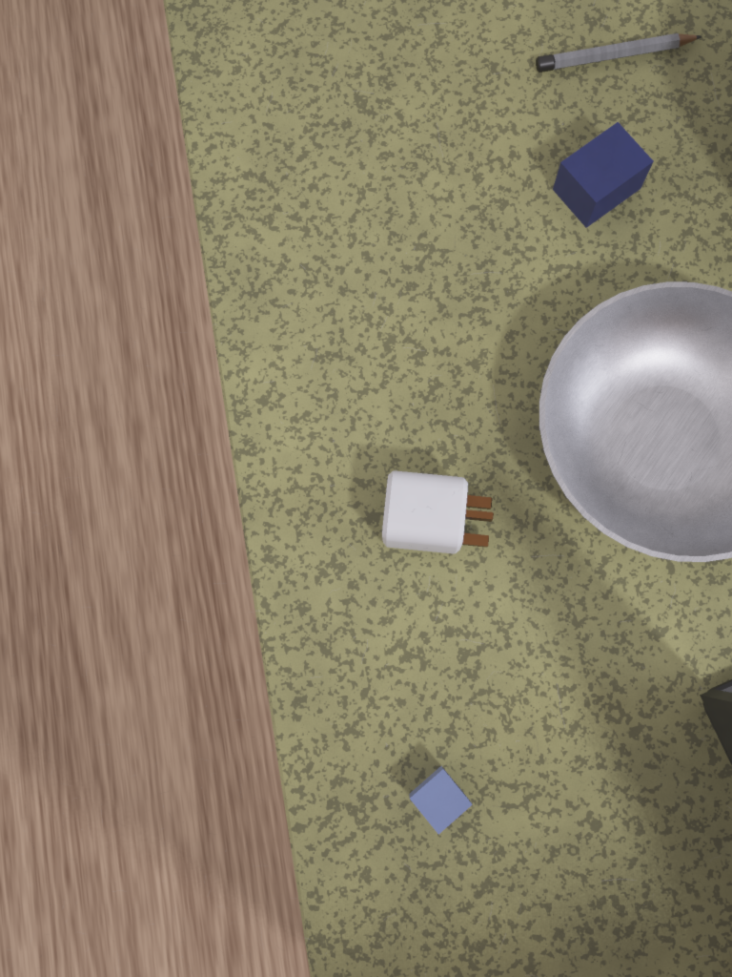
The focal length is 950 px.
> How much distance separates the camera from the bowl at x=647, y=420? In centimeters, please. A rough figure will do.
About 56 cm
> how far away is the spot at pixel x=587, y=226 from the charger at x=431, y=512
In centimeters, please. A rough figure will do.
About 22 cm
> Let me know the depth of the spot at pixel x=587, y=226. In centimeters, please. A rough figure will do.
About 59 cm
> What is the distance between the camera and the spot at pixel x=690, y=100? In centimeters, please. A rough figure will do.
About 61 cm
